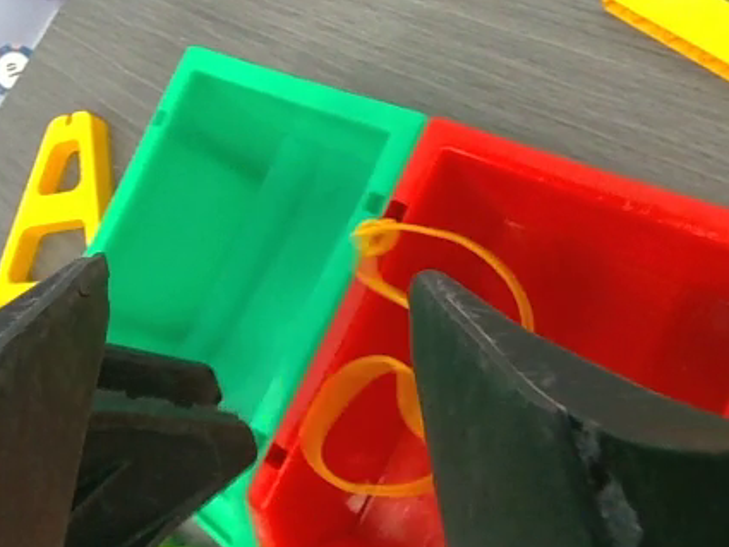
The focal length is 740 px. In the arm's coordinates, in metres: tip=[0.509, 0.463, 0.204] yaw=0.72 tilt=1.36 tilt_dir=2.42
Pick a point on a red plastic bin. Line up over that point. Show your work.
Red plastic bin: pixel (676, 288)
Where the gripper would land: (495, 408)
Offset right in the picture ≈ 0.070 m
Offset up in the picture ≈ 0.034 m
Picture right, in the arm's axes = (cos(yaw), sin(yaw)) = (cos(0.72), sin(0.72)) = (0.752, 0.659)
Picture up, in the arm's axes = (-sin(yaw), cos(yaw)) = (-0.659, 0.752)
Move = offset right × picture right + offset up × picture up = 0.070 × (0.752, 0.659) + 0.034 × (-0.659, 0.752) = (0.030, 0.072) m
New position = tip + move = (0.509, 0.463) + (0.030, 0.072) = (0.539, 0.535) m
Length of the move = √(0.030² + 0.072²) = 0.078 m
Lined up to begin with (within 0.02 m)? 0.078 ≥ 0.02, so no
